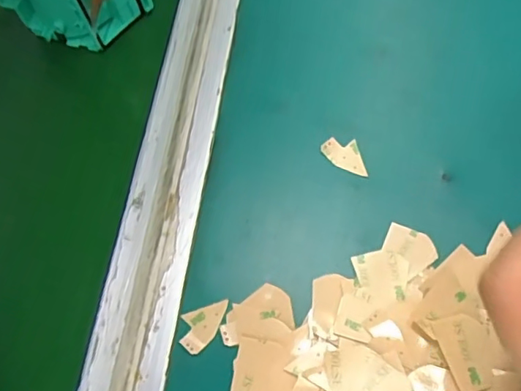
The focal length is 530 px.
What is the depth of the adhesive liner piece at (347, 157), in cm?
26.7
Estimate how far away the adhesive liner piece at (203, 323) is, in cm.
23.8
